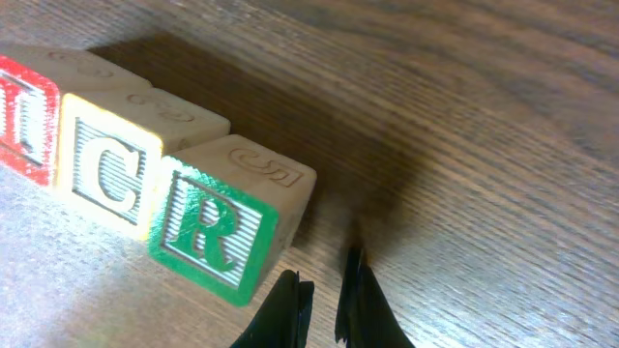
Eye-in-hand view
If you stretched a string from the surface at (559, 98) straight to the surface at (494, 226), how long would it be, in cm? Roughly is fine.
It comes to 3 cm.
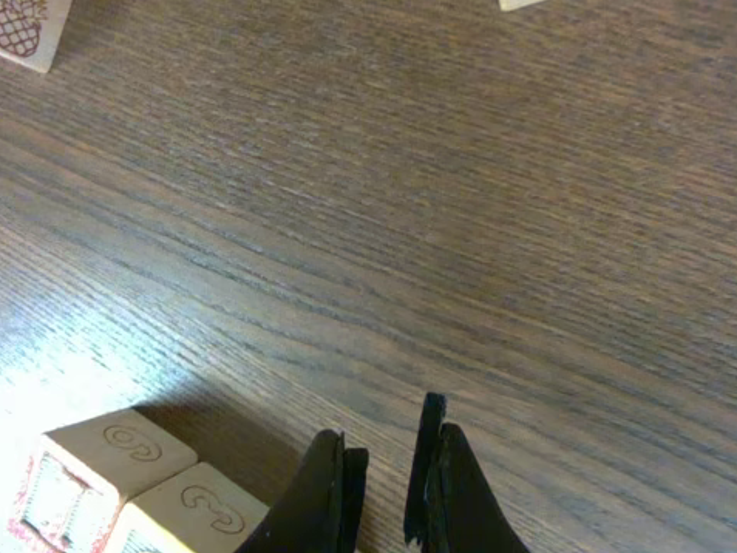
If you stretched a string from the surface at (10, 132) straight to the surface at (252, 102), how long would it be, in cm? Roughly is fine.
It comes to 10 cm.
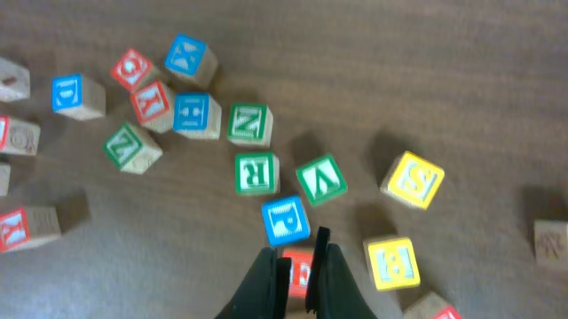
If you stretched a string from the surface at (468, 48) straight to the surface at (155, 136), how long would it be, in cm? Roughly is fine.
It comes to 29 cm.
